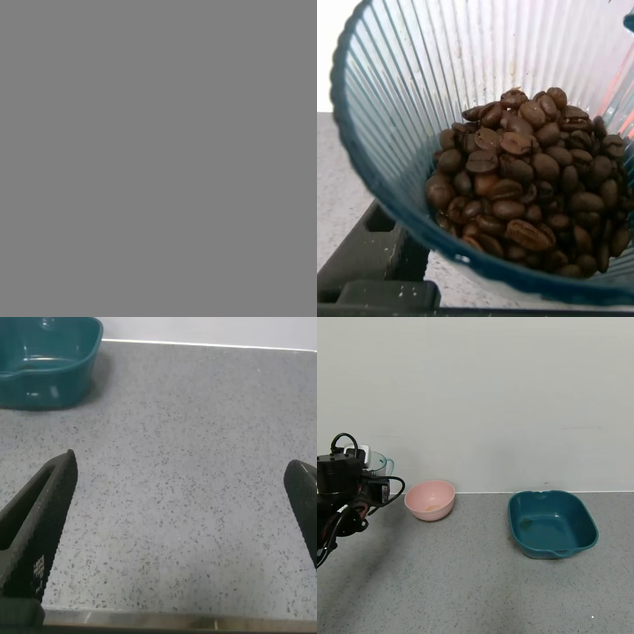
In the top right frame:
What depth would a depth sensor at the camera report for the surface at [330, 184]?
424 millimetres
If I'm looking through this camera, how far away is the surface at [338, 240]?
363 millimetres
In this image, is the surface at [326, 49] over 170 millimetres away from the camera?
yes
what is distance of the surface at [318, 244] to the camera
371 millimetres
Estimate the distance from the camera to the surface at [339, 240].
363 millimetres
Could you estimate how far the surface at [322, 238] is from the camera?
374 millimetres
